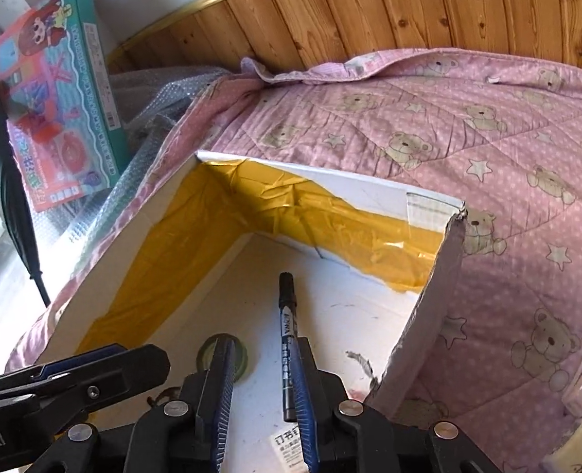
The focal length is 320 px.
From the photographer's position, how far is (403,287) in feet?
0.788

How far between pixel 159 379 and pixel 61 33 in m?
0.690

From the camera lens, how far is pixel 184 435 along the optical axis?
0.064 m

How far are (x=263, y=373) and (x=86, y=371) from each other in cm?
17.5

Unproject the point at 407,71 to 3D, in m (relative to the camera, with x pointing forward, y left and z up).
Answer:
(0.429, -0.187, 0.261)

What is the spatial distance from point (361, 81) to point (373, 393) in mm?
489

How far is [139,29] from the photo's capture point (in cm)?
58.0

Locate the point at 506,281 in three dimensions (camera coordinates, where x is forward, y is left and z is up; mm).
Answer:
(220, -182, -33)

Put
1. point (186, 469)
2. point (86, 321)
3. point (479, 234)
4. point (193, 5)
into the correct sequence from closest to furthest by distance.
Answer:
point (186, 469), point (86, 321), point (479, 234), point (193, 5)

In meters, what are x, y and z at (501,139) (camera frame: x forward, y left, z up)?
(0.305, -0.253, 0.120)

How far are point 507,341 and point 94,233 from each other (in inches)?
23.35

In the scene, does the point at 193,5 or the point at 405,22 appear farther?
the point at 193,5

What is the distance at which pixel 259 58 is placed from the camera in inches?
22.07

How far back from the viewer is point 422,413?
0.187 metres

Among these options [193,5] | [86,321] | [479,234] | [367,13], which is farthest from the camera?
[193,5]

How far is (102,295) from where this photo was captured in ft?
0.762

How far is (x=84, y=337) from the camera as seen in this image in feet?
0.733

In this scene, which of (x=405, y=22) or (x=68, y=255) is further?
(x=68, y=255)

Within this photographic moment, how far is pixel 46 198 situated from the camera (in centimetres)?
57.6

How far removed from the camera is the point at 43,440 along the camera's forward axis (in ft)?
0.179

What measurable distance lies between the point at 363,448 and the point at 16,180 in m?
0.685

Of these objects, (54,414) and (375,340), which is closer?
(54,414)

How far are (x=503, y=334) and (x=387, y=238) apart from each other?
0.408ft
